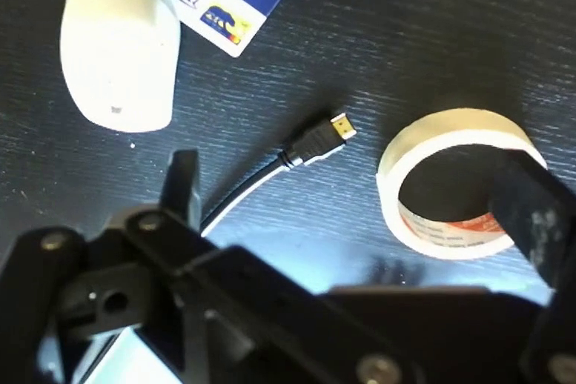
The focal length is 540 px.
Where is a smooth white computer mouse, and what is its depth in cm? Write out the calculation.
Location: (121, 29)
Edges: (60, 46), (177, 59)
Apparent span = √((177 - 60)² + (59 - 46)²) = 118 px
Physical span ≈ 6.2 cm
Distance from the camera = focal length · physical span / apparent span = 540 · 6.2 / 118 = 28.4 cm
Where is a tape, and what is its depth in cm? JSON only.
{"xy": [473, 238], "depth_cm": 34.2}
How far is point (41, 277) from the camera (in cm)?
9.8
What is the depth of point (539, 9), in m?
0.29
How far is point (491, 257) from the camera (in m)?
0.37
